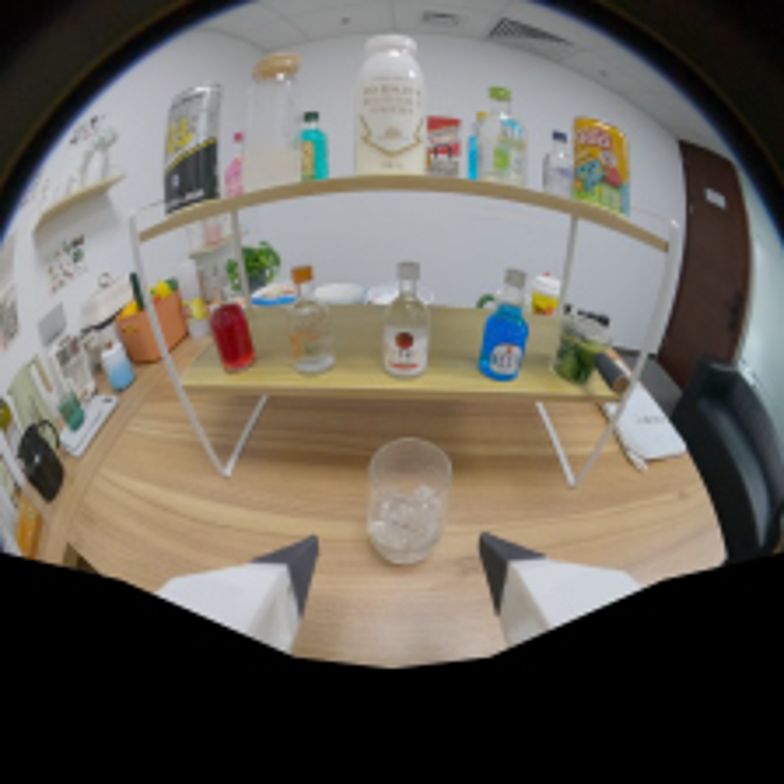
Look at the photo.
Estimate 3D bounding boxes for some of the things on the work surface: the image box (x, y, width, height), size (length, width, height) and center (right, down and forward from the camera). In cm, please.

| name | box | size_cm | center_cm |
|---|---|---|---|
| clear glass cup | [368, 438, 84, 126] | [7.1, 6.3, 13.4] | [1.3, 11.2, 26.2] |

